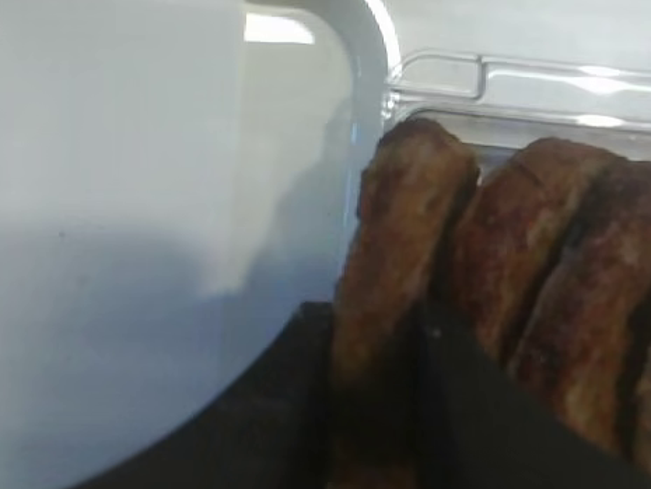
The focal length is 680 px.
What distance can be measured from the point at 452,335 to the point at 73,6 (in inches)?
5.73

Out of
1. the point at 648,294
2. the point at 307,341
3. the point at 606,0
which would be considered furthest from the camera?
the point at 606,0

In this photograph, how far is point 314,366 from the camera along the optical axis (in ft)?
0.311

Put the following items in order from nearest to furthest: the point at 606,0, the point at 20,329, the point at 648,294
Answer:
1. the point at 648,294
2. the point at 606,0
3. the point at 20,329

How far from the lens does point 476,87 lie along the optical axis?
18.6cm

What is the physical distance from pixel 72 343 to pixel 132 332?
17 mm

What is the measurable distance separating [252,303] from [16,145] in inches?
3.07

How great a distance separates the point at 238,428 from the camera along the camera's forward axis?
7.8 cm

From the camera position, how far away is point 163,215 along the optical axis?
19.6cm

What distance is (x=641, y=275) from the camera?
128 millimetres

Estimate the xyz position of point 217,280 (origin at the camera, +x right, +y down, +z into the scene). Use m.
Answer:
(-0.030, 0.010, 0.197)

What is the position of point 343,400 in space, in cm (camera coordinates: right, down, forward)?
(0.3, 2.6, 11.4)

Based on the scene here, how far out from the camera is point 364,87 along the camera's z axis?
0.188m

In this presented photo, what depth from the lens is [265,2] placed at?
18.5cm

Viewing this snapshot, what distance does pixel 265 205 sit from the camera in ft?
0.635

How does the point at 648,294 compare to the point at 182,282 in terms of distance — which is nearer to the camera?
the point at 648,294

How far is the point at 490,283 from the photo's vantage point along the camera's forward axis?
0.127m

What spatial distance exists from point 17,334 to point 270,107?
0.096 m

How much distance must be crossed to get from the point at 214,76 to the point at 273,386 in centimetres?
12.2

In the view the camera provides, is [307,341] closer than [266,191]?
Yes

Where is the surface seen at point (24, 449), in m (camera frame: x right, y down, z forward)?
(-0.086, 0.058, 0.207)

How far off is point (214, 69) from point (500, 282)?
0.105 meters

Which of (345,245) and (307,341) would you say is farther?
(345,245)
